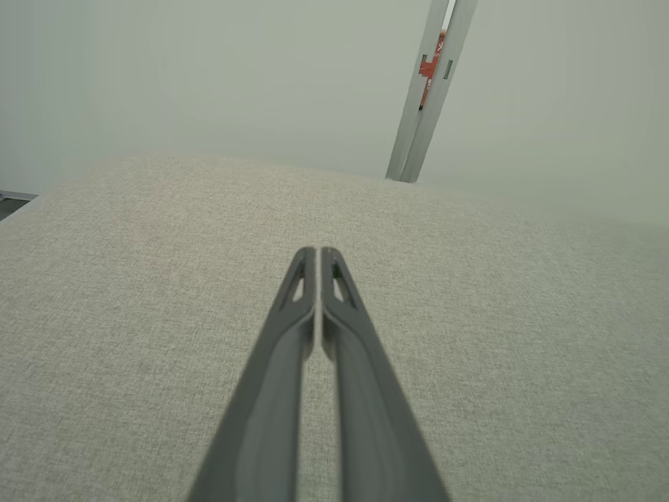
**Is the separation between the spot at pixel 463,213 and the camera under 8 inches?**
No.

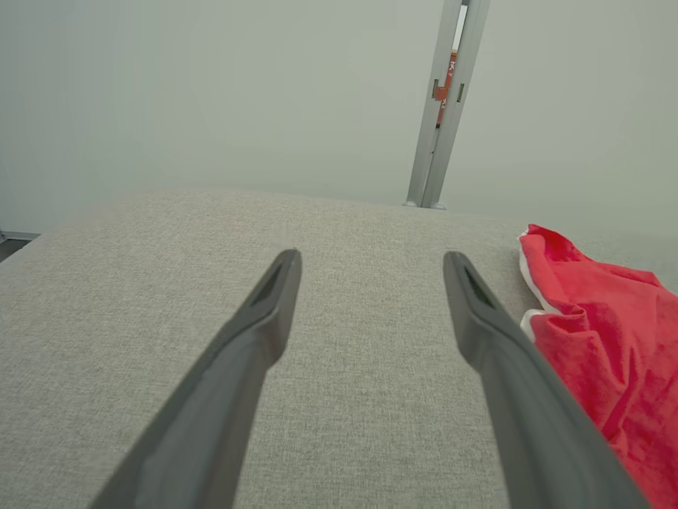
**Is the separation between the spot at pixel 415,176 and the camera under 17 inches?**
No.

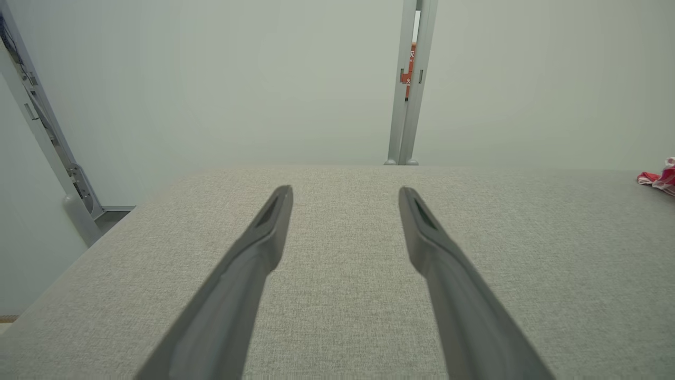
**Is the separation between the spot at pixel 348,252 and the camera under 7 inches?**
No.

